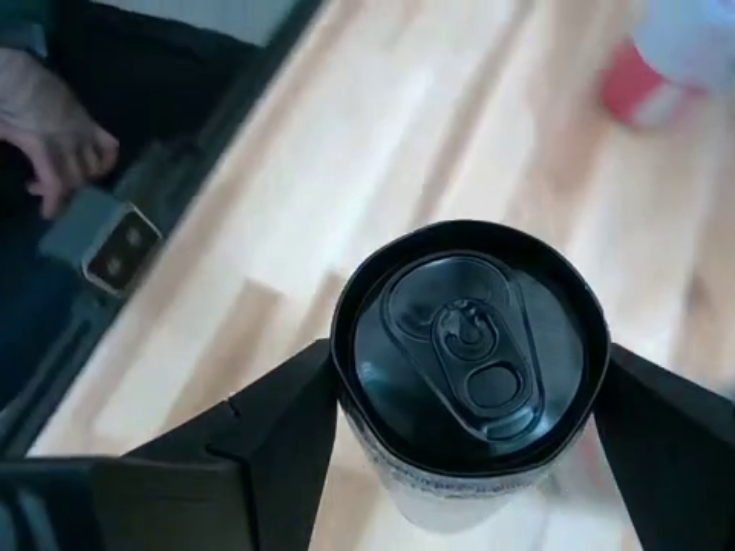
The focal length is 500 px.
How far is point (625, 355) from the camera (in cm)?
9.6
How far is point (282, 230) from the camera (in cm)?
31.6
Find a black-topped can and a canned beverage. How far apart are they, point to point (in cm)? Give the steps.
Black-topped can: at (472, 342), depth ≈ 9.6 cm
Canned beverage: at (700, 43), depth ≈ 29.1 cm
Offset in the image plane ≈ 21.7 cm
Depth offset = 29.1 - 9.6 = 19.5 cm
Distance = √(offset in the image plane² + depth offset²) = √(21.7² + 19.5²) = 29.2 cm
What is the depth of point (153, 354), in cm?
28.2
